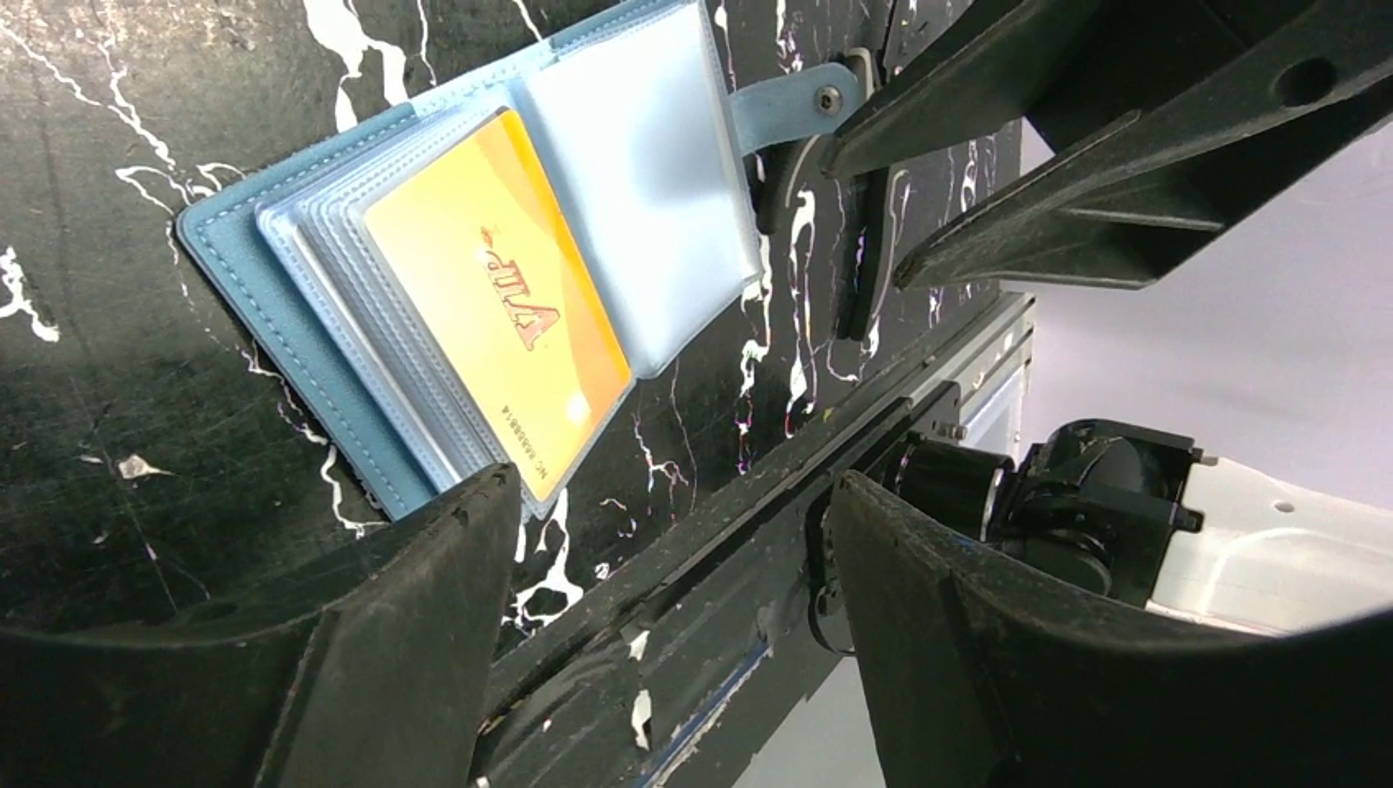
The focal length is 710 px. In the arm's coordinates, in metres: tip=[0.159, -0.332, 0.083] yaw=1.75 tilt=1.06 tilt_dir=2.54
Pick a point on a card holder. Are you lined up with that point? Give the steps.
Card holder: at (616, 97)
Spot straight below the gripper: (520, 445)
Offset right in the image ≈ 0.038 m
Offset up in the image ≈ 0.089 m
Image right, in the arm's axes = (cos(yaw), sin(yaw)) = (cos(1.75), sin(1.75)) = (-0.178, 0.984)
Image up, in the arm's axes = (-sin(yaw), cos(yaw)) = (-0.984, -0.178)
Move = offset right × image right + offset up × image up = 0.038 × (-0.178, 0.984) + 0.089 × (-0.984, -0.178) = (-0.094, 0.022) m
Target = tip + move = (0.159, -0.332) + (-0.094, 0.022) = (0.065, -0.310) m
Length of the move = √((-0.094)² + 0.022²) = 0.097 m
Lined up (within 0.02 m)? 0.097 ≥ 0.02, so no
